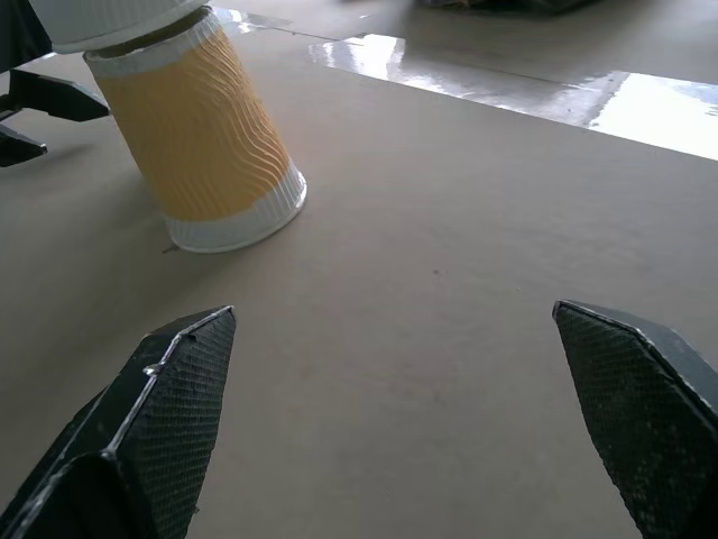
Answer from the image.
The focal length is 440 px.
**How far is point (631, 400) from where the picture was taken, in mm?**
72 mm

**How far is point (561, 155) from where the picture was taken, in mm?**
200 mm

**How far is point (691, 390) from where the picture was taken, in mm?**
60 mm

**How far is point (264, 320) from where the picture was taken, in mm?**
172 mm

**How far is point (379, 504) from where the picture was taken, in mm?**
112 mm

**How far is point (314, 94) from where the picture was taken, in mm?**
313 mm

